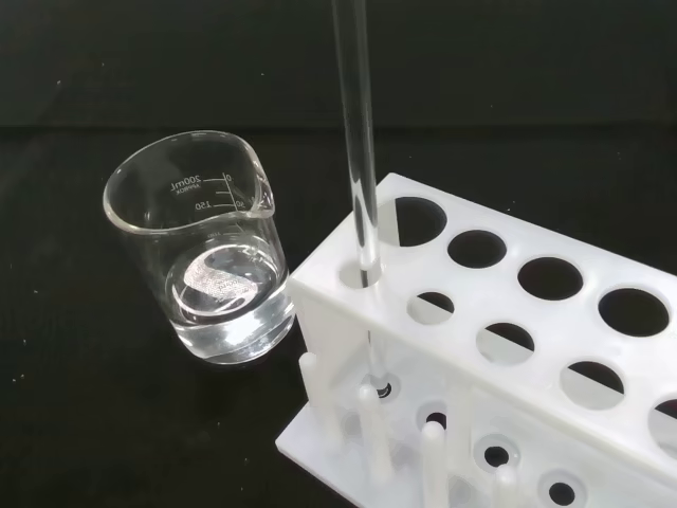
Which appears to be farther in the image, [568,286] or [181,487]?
[568,286]

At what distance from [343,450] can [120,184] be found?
15.2 cm

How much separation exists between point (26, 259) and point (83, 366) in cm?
10.3

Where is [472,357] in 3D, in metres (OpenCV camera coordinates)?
(0.042, 0.033, 0.208)

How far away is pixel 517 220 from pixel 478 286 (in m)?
0.036

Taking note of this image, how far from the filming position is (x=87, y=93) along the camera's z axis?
1.743 ft

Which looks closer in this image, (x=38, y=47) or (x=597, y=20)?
(x=597, y=20)

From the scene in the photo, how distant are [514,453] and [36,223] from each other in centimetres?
33.0

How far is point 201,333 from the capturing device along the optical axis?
12.24 inches

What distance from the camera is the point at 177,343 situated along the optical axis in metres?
0.343

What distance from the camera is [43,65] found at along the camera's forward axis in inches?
22.66

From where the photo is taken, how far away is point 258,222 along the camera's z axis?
273mm

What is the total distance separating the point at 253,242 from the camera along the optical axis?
0.287 m

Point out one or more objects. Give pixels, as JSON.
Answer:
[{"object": "clear glass rod", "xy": [355, 138]}, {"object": "white plastic test tube rack", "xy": [508, 349]}]

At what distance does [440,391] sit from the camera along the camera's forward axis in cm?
29.6

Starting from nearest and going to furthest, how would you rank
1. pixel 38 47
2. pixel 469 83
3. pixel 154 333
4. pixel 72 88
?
1. pixel 154 333
2. pixel 469 83
3. pixel 72 88
4. pixel 38 47

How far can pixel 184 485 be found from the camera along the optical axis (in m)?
0.289

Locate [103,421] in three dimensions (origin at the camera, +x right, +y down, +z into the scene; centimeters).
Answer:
(-11.6, 8.1, 31.7)
